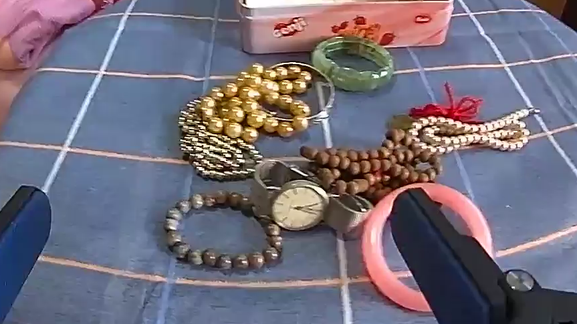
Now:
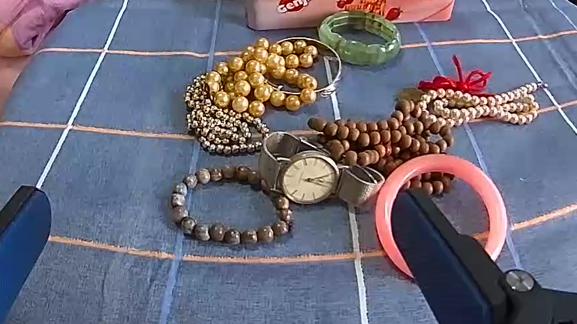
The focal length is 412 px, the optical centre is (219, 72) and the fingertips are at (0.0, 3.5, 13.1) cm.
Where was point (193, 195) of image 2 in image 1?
[186, 220]
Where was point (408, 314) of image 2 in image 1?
out of view
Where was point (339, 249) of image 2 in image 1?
[327, 275]
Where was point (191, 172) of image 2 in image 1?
[185, 197]
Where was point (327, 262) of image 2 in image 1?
[314, 287]
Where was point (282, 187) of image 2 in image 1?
[272, 214]
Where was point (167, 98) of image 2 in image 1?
[162, 122]
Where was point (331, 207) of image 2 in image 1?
[320, 234]
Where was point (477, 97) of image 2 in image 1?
[467, 125]
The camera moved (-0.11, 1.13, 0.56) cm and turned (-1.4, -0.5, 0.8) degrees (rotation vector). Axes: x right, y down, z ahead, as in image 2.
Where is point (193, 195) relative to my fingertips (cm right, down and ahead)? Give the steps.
Match in image 1: (186, 220)
Lens distortion: too large to triangulate
Depth by eye: about 22.8 cm
Right of the camera: about -1.5 cm
Down from the camera: about 7.0 cm
Offset = (right, down, depth) - fingertips = (-1.5, 7.0, 22.8) - (0.0, 3.5, 13.1) = (-1.5, 3.5, 9.7) cm
Between the fingers? no
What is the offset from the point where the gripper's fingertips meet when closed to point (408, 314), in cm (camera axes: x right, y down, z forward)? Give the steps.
Match in image 1: out of view, so can't triangulate
Depth by eye: about 15.4 cm
Right of the camera: about 8.9 cm
Down from the camera: about 11.4 cm
Offset = (right, down, depth) - fingertips = (8.9, 11.4, 15.4) - (0.0, 3.5, 13.1) = (8.9, 7.9, 2.3) cm
Between the fingers? no
